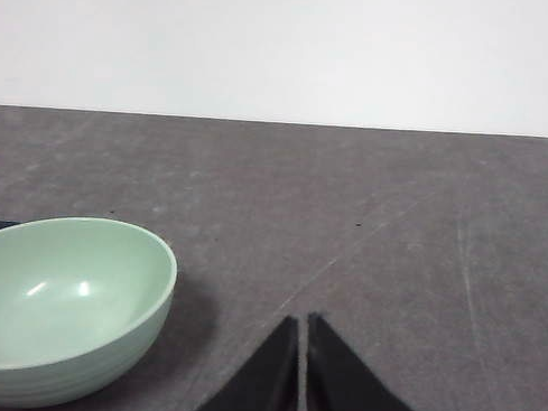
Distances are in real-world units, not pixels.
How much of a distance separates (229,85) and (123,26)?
0.502 ft

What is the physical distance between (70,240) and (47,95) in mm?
454

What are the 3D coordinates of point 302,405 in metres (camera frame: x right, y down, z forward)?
(0.016, 0.112, 0.282)

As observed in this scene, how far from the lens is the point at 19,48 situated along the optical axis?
0.701 m

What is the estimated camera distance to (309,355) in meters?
0.104

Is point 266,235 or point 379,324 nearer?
point 379,324

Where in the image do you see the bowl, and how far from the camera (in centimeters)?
(46, 306), 34.9 centimeters

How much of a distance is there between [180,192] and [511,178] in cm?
38.3

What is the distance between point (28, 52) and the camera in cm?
70.2

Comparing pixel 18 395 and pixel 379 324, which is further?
pixel 379 324

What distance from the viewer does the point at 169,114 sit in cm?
73.3

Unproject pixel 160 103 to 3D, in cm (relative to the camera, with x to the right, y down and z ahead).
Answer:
(-15.9, -14.3, 72.5)

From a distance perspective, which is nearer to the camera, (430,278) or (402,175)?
(430,278)

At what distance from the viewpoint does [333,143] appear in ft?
2.177

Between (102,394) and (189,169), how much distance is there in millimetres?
317

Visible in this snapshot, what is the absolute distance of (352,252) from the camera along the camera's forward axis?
42.6cm

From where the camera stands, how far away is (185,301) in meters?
0.363

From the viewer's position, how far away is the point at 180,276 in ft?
1.277
